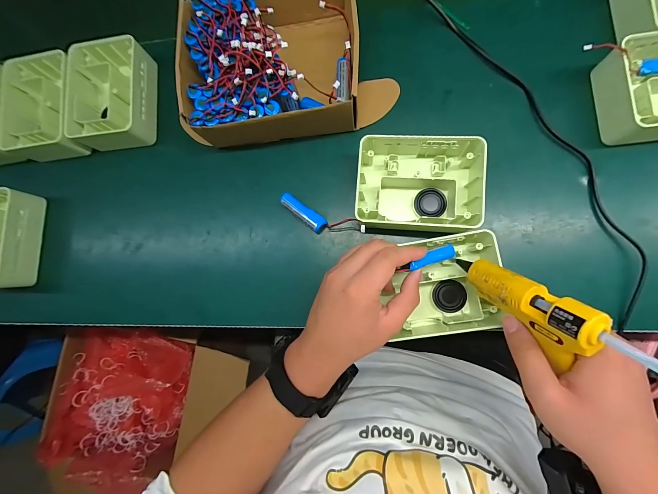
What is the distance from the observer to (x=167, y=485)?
12.07 inches

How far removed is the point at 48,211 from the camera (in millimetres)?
455

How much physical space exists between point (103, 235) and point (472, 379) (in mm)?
584

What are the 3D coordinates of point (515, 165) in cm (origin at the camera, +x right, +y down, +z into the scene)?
(23.2, -10.1, 35.8)

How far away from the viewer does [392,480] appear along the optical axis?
0.922 feet

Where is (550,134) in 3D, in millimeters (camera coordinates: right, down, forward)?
(274, -139, 355)

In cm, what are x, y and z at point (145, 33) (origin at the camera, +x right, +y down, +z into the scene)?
(-37.0, -43.2, 58.1)

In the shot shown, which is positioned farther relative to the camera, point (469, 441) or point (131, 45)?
point (131, 45)

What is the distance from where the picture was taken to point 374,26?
411 mm

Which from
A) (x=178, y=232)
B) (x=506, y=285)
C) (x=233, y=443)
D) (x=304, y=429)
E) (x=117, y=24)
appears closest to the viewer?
(x=506, y=285)

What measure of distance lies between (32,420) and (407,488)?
1257mm

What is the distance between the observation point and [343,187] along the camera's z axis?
38.5cm

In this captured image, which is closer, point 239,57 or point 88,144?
point 239,57

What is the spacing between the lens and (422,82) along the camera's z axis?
15.25 inches

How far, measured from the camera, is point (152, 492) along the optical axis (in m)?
0.302

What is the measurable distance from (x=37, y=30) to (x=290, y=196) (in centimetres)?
104.8

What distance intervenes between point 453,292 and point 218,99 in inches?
14.42

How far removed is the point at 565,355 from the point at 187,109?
18.37 inches

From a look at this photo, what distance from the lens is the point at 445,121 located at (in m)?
0.379

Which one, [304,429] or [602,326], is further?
[304,429]

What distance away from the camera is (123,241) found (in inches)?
16.70

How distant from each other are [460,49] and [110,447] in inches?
47.93

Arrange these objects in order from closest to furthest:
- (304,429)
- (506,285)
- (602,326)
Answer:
(602,326) → (506,285) → (304,429)
